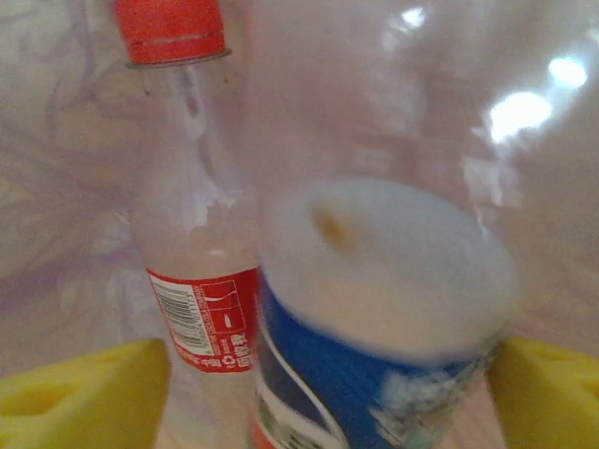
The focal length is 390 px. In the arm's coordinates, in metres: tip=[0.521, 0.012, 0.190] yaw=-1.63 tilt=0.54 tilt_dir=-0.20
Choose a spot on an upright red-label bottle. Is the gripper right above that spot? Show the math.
Upright red-label bottle: at (192, 244)
Going straight down, the gripper lands at: (326, 359)
Offset right in the picture ≈ -0.041 m
Offset up in the picture ≈ 0.028 m
Picture right, in the arm's axes = (cos(yaw), sin(yaw)) = (cos(-1.63), sin(-1.63)) = (-0.059, -0.998)
Picture up, in the arm's axes = (-sin(yaw), cos(yaw)) = (0.998, -0.059)
Move = offset right × picture right + offset up × picture up = -0.041 × (-0.059, -0.998) + 0.028 × (0.998, -0.059) = (0.030, 0.039) m
New position = tip + move = (0.521, 0.012) + (0.030, 0.039) = (0.551, 0.051) m
Length of the move = √(0.030² + 0.039²) = 0.049 m
Lined up (within 0.02 m)? 0.049 ≥ 0.02, so no
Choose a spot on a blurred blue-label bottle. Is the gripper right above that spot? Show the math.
Blurred blue-label bottle: at (380, 313)
Going straight down, the gripper lands at: (326, 359)
Offset right in the picture ≈ 0.010 m
Offset up in the picture ≈ 0.013 m
Picture right, in the arm's axes = (cos(yaw), sin(yaw)) = (cos(-1.63), sin(-1.63)) = (-0.059, -0.998)
Picture up, in the arm's axes = (-sin(yaw), cos(yaw)) = (0.998, -0.059)
Move = offset right × picture right + offset up × picture up = 0.010 × (-0.059, -0.998) + 0.013 × (0.998, -0.059) = (0.012, -0.011) m
New position = tip + move = (0.521, 0.012) + (0.012, -0.011) = (0.533, 0.001) m
Length of the move = √(0.012² + (-0.011)²) = 0.016 m
Lined up (within 0.02 m)? 0.016 < 0.02, so yes
